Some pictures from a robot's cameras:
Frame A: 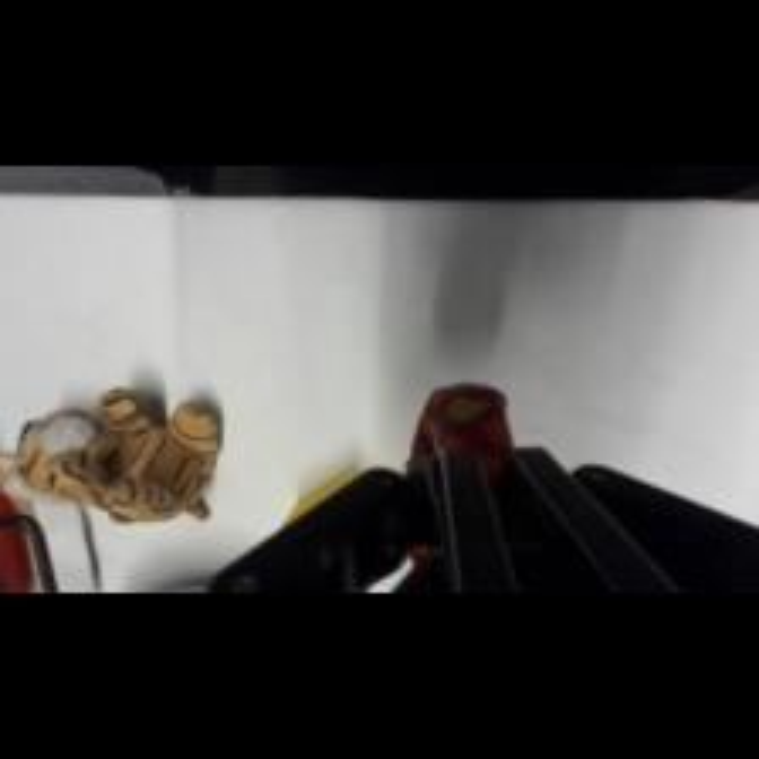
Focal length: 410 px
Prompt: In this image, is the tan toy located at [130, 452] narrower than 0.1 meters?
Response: Yep.

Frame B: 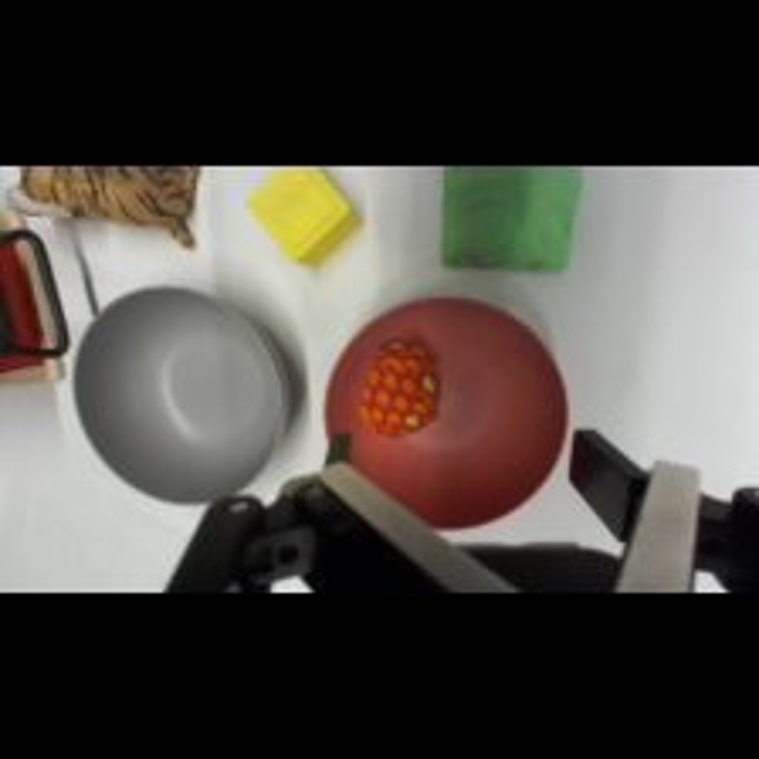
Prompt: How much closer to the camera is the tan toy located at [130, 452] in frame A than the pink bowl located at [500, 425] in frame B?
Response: 0.058 meters.

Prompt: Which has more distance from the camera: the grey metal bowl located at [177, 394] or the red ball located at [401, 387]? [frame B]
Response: The grey metal bowl.

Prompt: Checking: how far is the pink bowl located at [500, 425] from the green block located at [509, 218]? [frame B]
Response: 0.158 meters.

